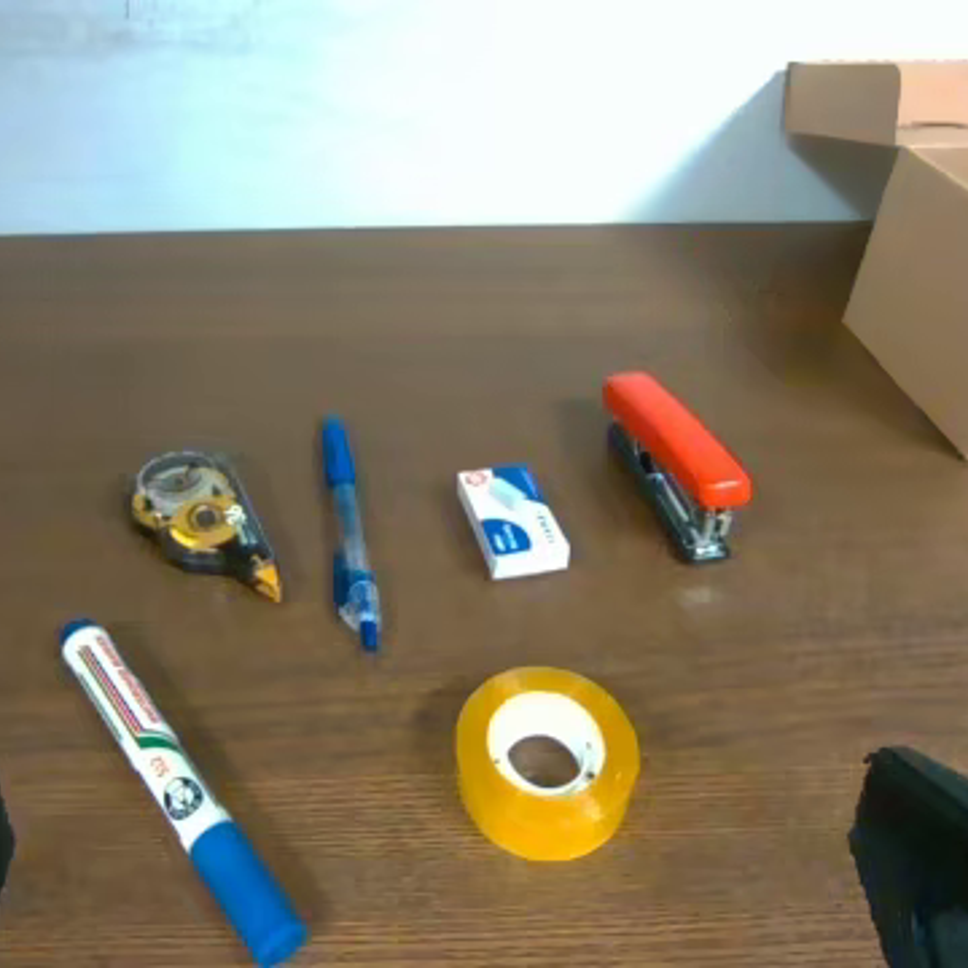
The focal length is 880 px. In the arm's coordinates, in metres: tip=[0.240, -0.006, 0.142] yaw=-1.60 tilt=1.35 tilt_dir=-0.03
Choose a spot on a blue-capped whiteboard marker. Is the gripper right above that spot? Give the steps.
Blue-capped whiteboard marker: at (216, 845)
Spot straight below the gripper: below the image
Error right in the image ≈ -0.061 m
Error up in the image ≈ 0.072 m
Image right, in the arm's axes = (cos(yaw), sin(yaw)) = (cos(-1.60), sin(-1.60)) = (-0.029, -1.000)
Image up, in the arm's axes = (-sin(yaw), cos(yaw)) = (1.000, -0.029)
Move = error right × image right + error up × image up = -0.061 × (-0.029, -1.000) + 0.072 × (1.000, -0.029) = (0.074, 0.059) m
Target = tip + move = (0.240, -0.006) + (0.074, 0.059) = (0.314, 0.053) m
Length of the move = √(0.074² + 0.059²) = 0.095 m
Lined up (within 0.02 m)? 0.095 ≥ 0.02, so no
